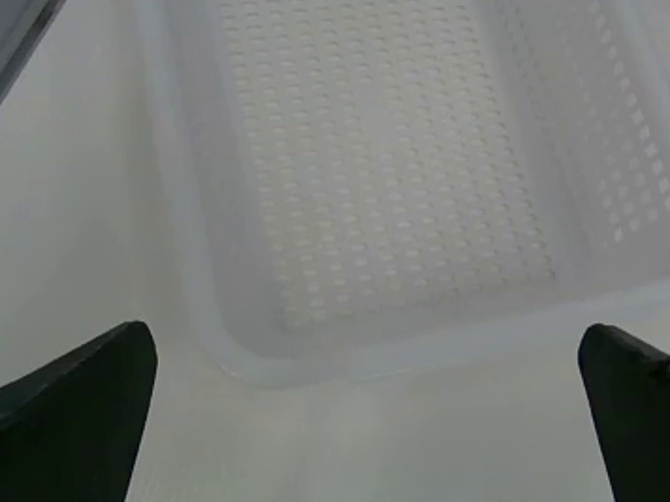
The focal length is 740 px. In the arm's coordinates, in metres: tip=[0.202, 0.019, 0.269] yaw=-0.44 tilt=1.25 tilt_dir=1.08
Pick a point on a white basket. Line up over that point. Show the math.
White basket: pixel (428, 156)
Going straight down, the gripper lands at: (298, 469)
Gap right in the picture ≈ 0.070 m
Gap up in the picture ≈ 0.191 m
Picture right, in the arm's axes = (cos(yaw), sin(yaw)) = (cos(-0.44), sin(-0.44)) = (0.905, -0.426)
Picture up, in the arm's axes = (-sin(yaw), cos(yaw)) = (0.426, 0.905)
Move = gap right × picture right + gap up × picture up = 0.070 × (0.905, -0.426) + 0.191 × (0.426, 0.905) = (0.145, 0.143) m
Goal = tip + move = (0.202, 0.019) + (0.145, 0.143) = (0.347, 0.162) m
Distance to move = √(0.145² + 0.143²) = 0.204 m
Already lined up (within 0.02 m)? 0.204 ≥ 0.02, so no
